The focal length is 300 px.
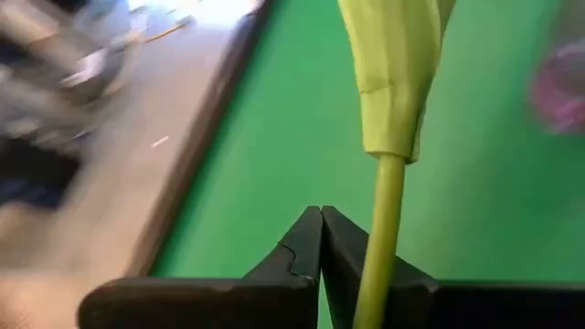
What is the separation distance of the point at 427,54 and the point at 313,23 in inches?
12.06

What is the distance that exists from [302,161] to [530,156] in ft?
0.534

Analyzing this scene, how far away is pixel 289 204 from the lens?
0.829ft

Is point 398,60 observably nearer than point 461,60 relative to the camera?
Yes

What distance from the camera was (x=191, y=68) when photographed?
1.322ft

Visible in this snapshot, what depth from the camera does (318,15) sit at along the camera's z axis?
0.331 meters

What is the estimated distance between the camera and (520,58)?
8.30 inches

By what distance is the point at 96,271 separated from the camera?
333 millimetres

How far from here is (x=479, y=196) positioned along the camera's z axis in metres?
0.189

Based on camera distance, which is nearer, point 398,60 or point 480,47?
point 398,60

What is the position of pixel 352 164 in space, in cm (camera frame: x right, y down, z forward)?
(4.7, -0.4, 24.0)

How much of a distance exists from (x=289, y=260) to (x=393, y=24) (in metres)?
0.053

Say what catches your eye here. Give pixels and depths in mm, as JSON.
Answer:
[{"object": "green stem", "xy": [379, 238], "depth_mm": 56}, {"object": "pale leaf", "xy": [393, 82], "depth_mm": 58}]

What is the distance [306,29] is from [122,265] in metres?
0.326

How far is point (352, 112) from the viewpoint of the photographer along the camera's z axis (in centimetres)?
25.9

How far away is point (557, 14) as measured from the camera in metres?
0.209

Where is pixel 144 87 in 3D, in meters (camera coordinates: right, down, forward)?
(-0.229, -0.124, 0.448)

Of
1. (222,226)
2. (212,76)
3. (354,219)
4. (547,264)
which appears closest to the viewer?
(547,264)
